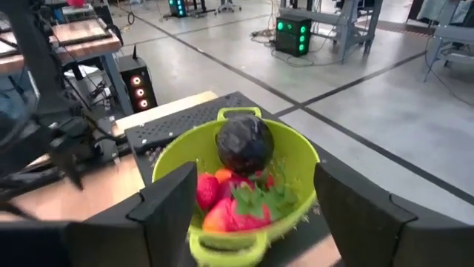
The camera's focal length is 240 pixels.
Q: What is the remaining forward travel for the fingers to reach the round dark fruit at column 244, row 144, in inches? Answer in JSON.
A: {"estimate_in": 4.6}
